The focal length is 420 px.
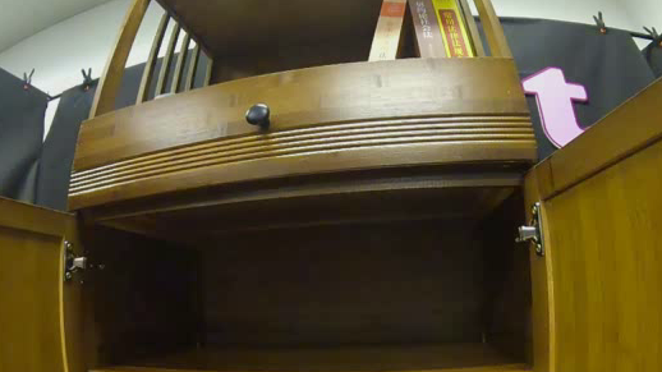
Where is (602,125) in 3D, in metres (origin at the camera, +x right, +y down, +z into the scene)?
(0.181, -0.059, 0.234)

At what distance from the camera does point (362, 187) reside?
39.9cm

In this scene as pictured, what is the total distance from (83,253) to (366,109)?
15.31 inches

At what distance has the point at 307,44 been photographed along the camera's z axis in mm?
968

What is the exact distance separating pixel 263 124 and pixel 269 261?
1.468 feet

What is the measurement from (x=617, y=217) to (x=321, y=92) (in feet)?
1.05

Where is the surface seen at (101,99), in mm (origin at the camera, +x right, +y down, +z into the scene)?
(-332, -166, 528)

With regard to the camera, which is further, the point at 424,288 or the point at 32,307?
the point at 424,288

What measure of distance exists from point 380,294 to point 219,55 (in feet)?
2.54

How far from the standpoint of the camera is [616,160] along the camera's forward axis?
223 millimetres

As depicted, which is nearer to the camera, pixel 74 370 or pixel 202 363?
pixel 74 370

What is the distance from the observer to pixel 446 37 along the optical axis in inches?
24.45

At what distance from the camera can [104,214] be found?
1.465 feet

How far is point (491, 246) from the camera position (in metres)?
0.59

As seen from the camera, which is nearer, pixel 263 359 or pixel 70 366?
pixel 70 366

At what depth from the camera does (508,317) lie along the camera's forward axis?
1.530 ft

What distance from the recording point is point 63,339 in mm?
370

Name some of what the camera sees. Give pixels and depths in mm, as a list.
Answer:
- dark knob (257, 115): 414 mm
- brown wooden shoe cabinet (300, 145): 412 mm
